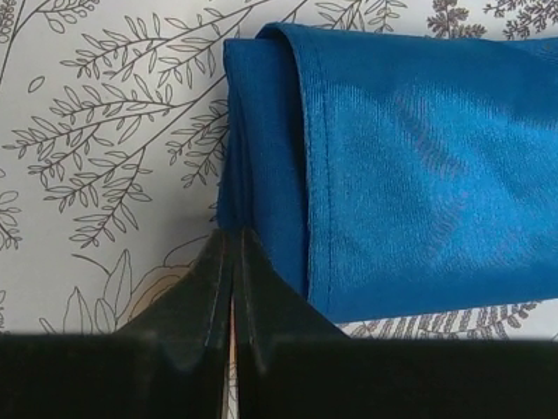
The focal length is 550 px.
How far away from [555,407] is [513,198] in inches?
5.37

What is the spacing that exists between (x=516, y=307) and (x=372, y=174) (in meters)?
0.09

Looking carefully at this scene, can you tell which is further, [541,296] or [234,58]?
[541,296]

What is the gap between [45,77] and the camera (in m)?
0.15

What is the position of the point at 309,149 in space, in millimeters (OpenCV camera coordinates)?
(8, -16, 142)

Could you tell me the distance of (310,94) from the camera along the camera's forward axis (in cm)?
14.1

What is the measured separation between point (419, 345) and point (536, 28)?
7.54 inches

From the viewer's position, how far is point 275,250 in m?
0.15

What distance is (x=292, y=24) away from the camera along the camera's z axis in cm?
15.0

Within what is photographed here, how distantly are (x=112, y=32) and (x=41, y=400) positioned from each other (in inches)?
5.46

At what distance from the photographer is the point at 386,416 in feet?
0.11

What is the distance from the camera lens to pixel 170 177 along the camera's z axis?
0.16 metres

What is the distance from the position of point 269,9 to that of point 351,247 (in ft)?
0.25

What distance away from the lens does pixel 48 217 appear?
150mm

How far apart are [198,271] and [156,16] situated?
3.31 inches

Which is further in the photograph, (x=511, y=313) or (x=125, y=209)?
(x=511, y=313)

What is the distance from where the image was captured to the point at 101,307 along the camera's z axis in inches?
6.16

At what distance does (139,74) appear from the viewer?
0.15 meters

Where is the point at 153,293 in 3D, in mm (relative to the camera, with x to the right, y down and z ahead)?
(-37, 24, 161)

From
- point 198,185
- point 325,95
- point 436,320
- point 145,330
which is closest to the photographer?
point 145,330

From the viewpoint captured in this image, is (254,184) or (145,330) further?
(254,184)

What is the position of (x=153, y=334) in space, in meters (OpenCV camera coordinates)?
(-0.018, 0.017, 0.077)

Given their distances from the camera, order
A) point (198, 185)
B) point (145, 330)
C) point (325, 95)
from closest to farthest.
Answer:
point (145, 330) < point (325, 95) < point (198, 185)
